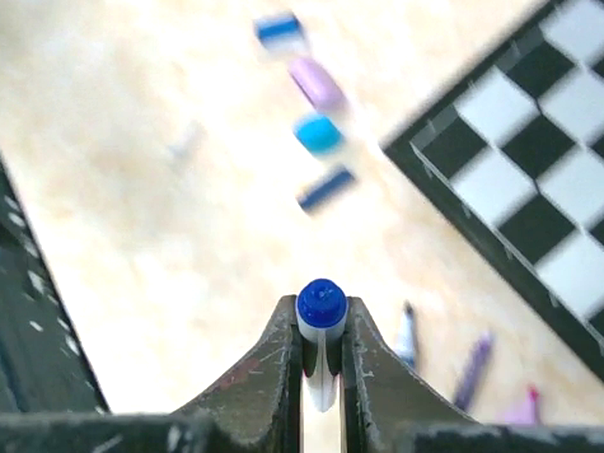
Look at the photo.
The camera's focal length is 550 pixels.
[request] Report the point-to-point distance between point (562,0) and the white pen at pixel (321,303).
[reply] 0.310 meters
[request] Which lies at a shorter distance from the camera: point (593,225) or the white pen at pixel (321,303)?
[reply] the white pen at pixel (321,303)
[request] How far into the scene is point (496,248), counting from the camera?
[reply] 0.314 meters
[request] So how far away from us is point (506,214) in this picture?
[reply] 0.316 meters
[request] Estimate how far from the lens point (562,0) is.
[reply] 0.334 meters
